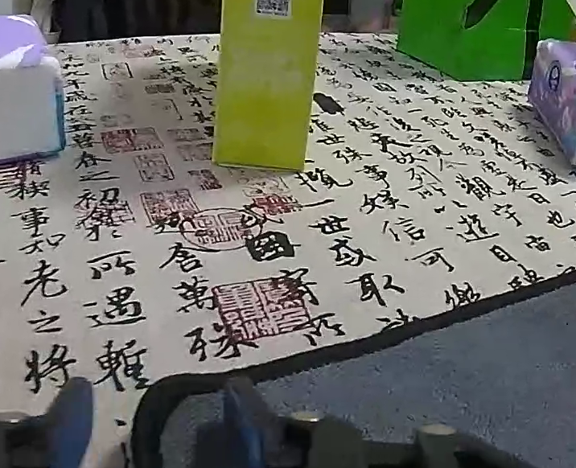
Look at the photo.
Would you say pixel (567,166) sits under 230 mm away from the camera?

no

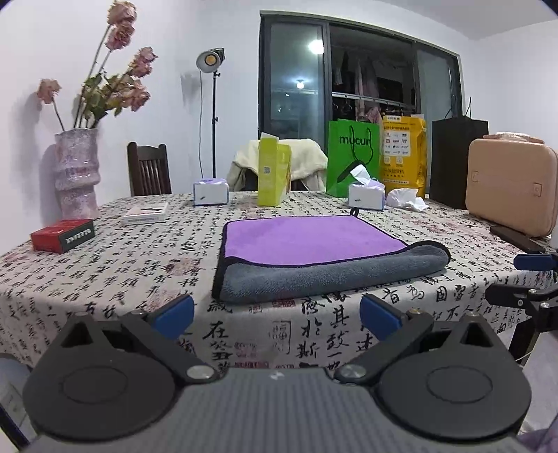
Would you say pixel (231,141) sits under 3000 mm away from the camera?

yes

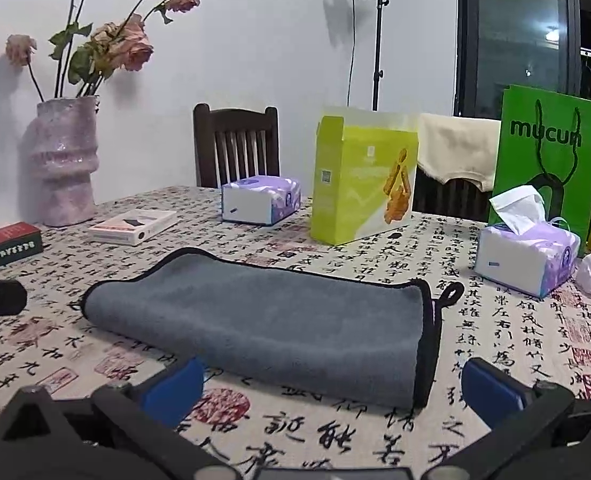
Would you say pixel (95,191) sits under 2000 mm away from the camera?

yes

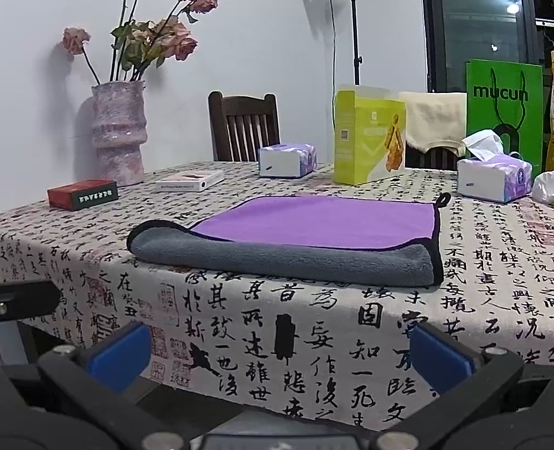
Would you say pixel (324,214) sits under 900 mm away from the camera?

yes

